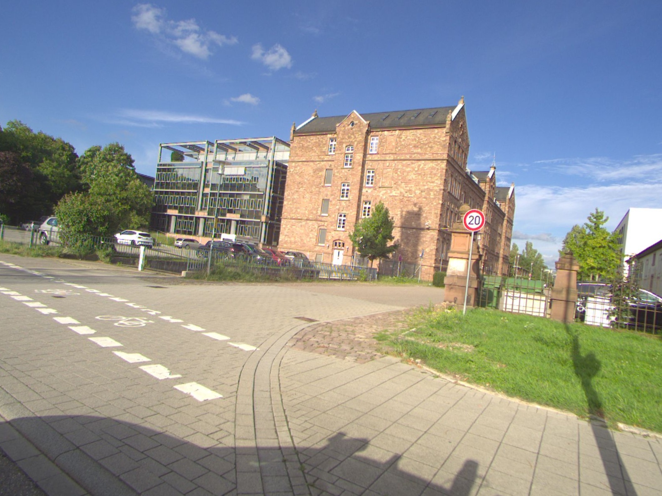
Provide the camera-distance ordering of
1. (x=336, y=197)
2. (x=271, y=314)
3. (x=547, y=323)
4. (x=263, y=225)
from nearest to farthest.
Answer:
(x=271, y=314), (x=547, y=323), (x=336, y=197), (x=263, y=225)

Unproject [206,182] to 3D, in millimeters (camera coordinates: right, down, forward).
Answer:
(-19943, -10135, 66509)

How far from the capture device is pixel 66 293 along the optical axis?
8923mm

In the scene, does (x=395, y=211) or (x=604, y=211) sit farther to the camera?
(x=395, y=211)

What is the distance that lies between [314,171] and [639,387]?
51048 millimetres

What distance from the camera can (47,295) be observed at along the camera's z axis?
836 cm

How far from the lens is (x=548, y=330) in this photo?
963 centimetres

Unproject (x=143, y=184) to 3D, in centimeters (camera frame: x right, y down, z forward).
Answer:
(-3010, -989, 6693)

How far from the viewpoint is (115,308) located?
25.4ft

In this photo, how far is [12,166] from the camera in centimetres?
5482

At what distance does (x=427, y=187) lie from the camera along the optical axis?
46.3 meters

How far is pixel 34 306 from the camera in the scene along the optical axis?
278 inches

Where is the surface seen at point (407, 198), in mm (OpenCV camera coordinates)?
(8933, -5590, 47579)

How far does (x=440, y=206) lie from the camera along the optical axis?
45.4 metres

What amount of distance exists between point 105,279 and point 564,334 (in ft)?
42.3

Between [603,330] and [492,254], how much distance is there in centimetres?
7067

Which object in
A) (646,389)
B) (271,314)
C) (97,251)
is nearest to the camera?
(646,389)

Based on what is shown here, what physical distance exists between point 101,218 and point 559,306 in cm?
1974

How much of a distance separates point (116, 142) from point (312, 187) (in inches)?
1506

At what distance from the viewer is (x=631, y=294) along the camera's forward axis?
11639 mm

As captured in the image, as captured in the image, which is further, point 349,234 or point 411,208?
point 411,208

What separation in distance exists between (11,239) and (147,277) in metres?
8.46

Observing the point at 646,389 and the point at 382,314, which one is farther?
the point at 382,314
